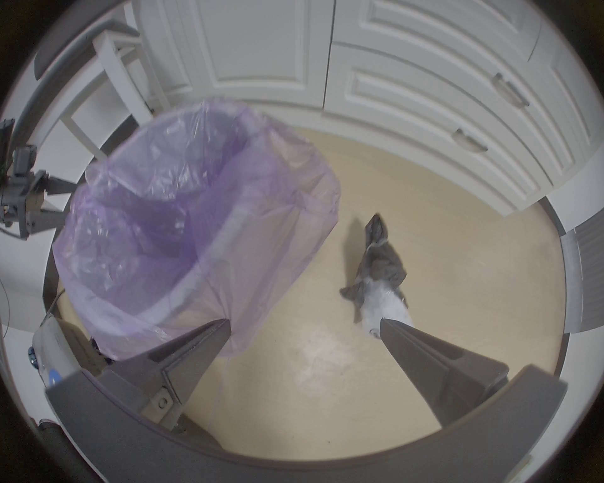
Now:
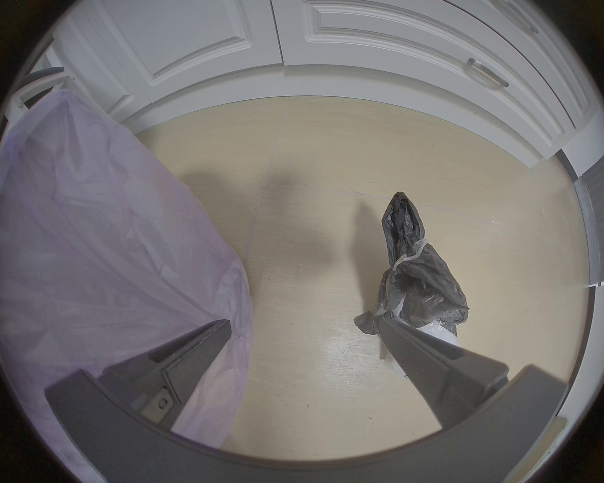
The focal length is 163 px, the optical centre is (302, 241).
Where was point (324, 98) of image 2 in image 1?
[345, 139]
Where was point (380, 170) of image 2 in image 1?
[373, 200]
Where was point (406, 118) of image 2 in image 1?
[401, 166]
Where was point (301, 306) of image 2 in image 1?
[306, 275]
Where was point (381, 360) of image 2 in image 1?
[354, 324]
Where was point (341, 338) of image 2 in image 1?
[329, 301]
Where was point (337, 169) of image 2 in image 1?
[344, 193]
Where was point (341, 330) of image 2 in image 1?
[330, 296]
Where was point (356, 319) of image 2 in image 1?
[340, 290]
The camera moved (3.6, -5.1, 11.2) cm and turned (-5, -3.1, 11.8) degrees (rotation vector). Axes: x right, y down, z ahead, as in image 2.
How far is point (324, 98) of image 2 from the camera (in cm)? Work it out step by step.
Same point in image 1: (345, 139)
Lens distortion: too large to triangulate
Depth: about 29.1 cm
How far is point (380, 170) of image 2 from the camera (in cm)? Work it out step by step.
Same point in image 1: (373, 200)
Lens distortion: too large to triangulate
Depth: about 23.6 cm
